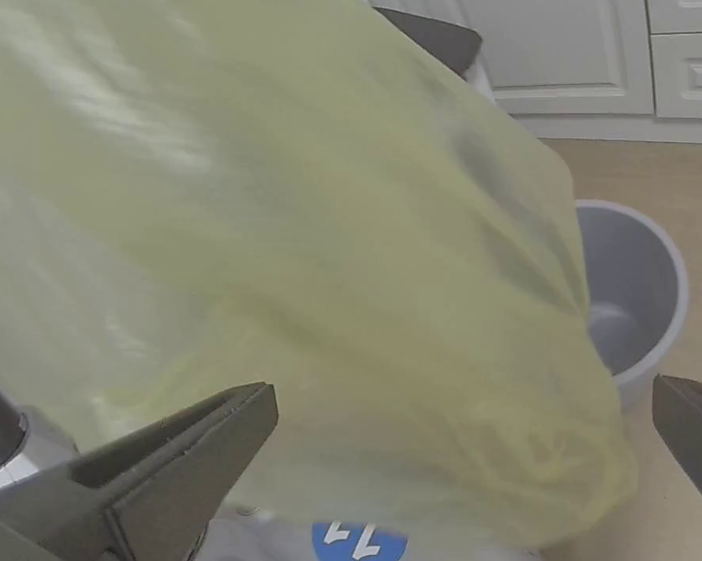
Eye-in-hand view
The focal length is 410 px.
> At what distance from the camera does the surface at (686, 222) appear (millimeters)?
536 mm
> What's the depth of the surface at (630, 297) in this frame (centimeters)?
49.3 cm
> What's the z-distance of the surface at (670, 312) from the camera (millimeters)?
343 mm
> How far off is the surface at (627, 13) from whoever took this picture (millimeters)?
441 mm
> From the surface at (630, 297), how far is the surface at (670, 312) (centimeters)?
16.4 cm
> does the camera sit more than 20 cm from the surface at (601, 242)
yes
